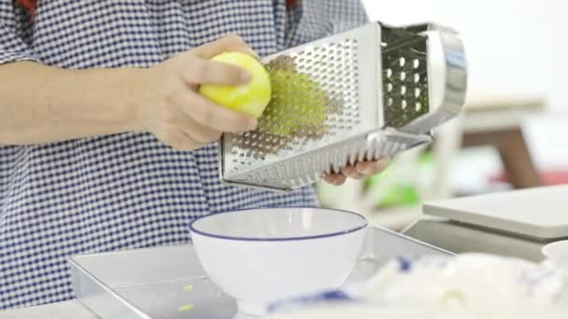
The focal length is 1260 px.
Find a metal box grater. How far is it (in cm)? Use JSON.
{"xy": [345, 104], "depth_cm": 108.0}
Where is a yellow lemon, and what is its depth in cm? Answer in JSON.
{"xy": [242, 93], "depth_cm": 107.4}
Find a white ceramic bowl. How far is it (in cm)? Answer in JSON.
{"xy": [278, 251], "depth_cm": 102.6}
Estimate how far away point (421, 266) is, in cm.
86.2
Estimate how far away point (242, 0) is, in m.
1.446
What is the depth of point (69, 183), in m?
1.380
